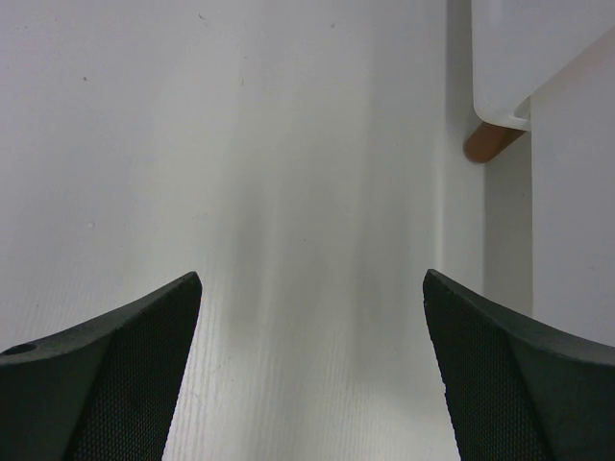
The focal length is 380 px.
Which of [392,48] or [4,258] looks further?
[392,48]

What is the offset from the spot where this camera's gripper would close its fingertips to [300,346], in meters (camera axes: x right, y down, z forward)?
(-0.009, 0.077, 0.168)

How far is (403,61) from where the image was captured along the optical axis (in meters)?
0.389

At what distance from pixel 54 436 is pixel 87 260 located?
0.886 feet

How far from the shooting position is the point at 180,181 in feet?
1.073

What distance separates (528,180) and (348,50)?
0.229m

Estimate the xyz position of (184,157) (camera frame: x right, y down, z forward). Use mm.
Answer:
(-114, -66, 331)

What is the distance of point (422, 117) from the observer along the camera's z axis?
0.380 m

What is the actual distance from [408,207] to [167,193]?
21.9 centimetres

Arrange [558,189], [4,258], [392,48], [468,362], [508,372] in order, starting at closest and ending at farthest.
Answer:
[508,372]
[468,362]
[558,189]
[4,258]
[392,48]

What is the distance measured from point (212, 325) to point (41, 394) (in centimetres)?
25.3

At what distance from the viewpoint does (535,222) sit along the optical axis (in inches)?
10.21

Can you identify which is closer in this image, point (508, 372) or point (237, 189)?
point (508, 372)

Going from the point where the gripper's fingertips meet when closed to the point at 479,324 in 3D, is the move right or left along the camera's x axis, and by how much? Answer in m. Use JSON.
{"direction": "right", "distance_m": 0.045}

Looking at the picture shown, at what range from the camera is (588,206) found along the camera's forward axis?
21.8 cm

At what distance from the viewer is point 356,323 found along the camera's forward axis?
1.078 ft

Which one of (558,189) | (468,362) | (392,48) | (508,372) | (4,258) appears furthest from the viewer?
(392,48)

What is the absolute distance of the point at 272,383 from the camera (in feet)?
1.009

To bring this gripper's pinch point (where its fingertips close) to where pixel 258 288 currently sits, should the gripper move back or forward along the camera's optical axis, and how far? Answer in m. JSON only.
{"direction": "forward", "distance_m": 0.171}

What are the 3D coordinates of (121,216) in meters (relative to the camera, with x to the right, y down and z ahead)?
(-0.160, -0.013, 0.313)

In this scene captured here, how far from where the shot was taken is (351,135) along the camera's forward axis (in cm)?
36.2

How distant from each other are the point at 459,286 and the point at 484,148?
0.915ft

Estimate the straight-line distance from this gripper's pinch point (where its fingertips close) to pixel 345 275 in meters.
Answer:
0.190

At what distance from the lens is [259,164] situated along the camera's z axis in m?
0.342

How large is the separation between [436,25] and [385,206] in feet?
0.715

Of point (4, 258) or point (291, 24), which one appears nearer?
point (4, 258)

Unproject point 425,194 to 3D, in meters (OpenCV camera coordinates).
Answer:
(0.109, -0.037, 0.364)
